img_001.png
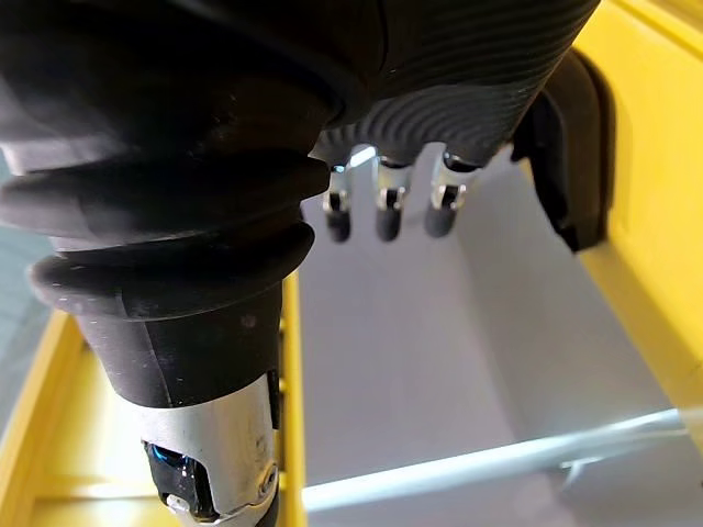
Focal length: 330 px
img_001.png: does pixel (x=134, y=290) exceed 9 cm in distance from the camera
no
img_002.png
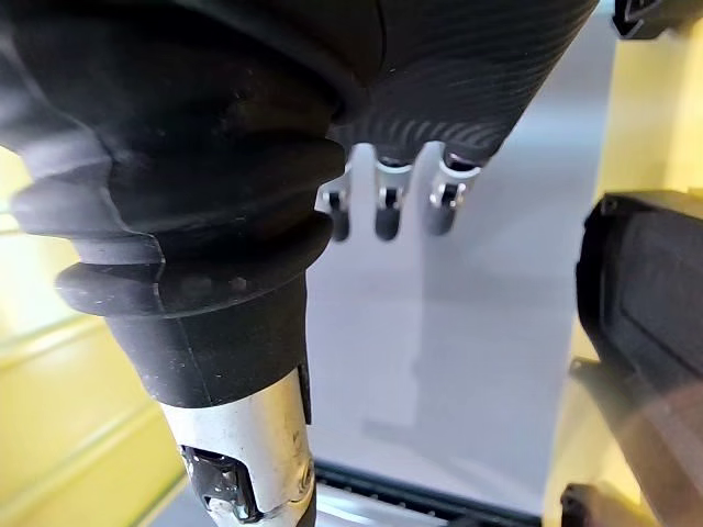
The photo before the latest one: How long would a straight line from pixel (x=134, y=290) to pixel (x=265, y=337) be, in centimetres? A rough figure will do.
3
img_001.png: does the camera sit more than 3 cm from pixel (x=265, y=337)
yes
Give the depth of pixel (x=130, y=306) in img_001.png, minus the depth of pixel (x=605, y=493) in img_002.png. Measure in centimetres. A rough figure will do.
-10
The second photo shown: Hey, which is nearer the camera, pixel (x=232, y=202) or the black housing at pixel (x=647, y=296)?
pixel (x=232, y=202)
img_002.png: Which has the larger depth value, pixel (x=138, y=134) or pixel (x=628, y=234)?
pixel (x=628, y=234)
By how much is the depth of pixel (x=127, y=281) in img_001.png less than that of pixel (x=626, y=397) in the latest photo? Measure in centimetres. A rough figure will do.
7
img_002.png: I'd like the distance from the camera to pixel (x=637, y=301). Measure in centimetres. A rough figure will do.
12
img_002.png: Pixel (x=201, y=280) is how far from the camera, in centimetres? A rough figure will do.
6
